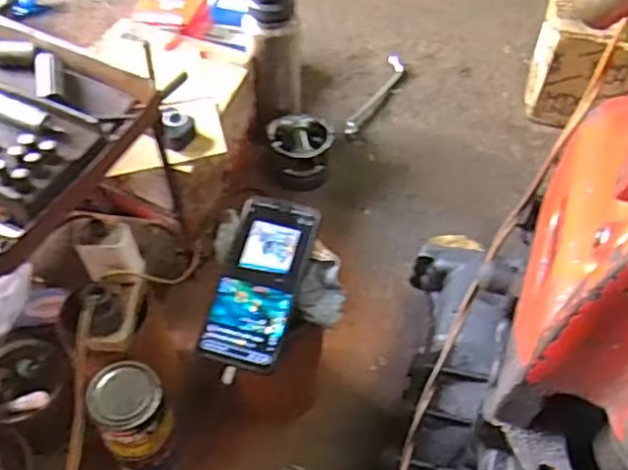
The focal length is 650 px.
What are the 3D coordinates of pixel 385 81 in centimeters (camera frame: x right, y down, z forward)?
(12.5, -26.8, 113.9)

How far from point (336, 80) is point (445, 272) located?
48.7 cm

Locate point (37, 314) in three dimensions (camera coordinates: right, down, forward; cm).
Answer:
(-33.9, 9.7, 79.8)

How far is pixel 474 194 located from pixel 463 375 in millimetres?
402

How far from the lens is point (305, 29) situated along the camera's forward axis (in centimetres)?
123.0

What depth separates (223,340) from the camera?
0.600 m

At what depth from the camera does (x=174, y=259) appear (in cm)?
80.4

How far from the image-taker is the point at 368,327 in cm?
83.3

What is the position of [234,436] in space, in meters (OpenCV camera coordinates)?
(-0.091, 0.231, 0.747)

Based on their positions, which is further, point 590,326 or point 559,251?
point 559,251

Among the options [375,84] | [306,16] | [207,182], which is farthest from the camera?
[306,16]

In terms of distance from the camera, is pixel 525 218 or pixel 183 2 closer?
pixel 525 218

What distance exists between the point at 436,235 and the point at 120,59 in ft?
1.633

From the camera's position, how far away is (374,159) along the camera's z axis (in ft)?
3.382

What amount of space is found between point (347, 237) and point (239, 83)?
0.854 feet

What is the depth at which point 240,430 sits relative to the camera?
0.750 meters

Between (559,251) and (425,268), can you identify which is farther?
(425,268)

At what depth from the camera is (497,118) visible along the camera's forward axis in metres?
1.092

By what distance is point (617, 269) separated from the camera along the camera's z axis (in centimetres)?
29.3

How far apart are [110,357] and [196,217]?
0.320 metres

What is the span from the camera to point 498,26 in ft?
4.089

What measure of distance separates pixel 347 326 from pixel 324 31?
642mm

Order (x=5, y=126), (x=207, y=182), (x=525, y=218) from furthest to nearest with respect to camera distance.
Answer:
(x=207, y=182) > (x=525, y=218) > (x=5, y=126)
